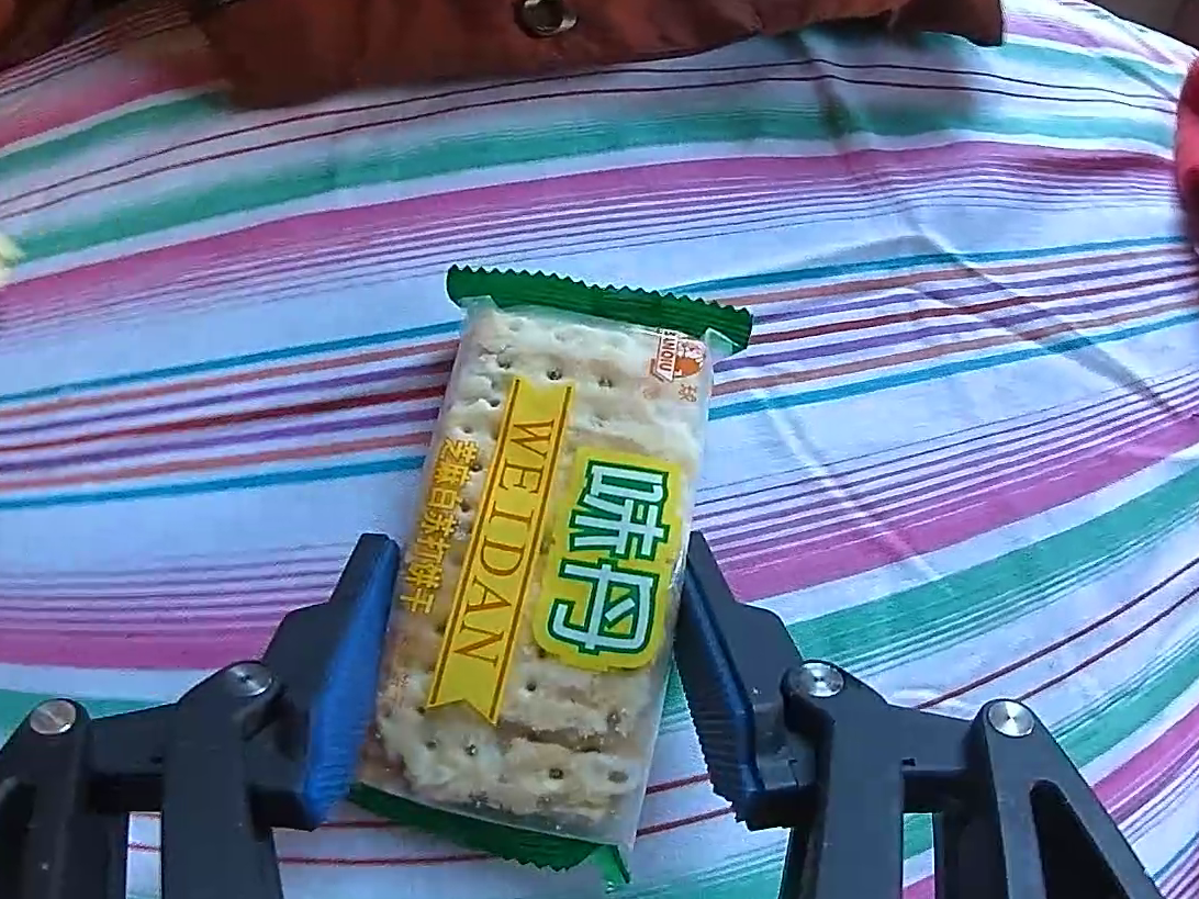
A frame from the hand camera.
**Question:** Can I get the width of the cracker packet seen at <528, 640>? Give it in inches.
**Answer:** 2 inches

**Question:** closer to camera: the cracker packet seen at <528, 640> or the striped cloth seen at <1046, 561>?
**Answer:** the cracker packet

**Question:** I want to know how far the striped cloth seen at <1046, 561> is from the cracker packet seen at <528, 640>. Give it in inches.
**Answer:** 5 inches

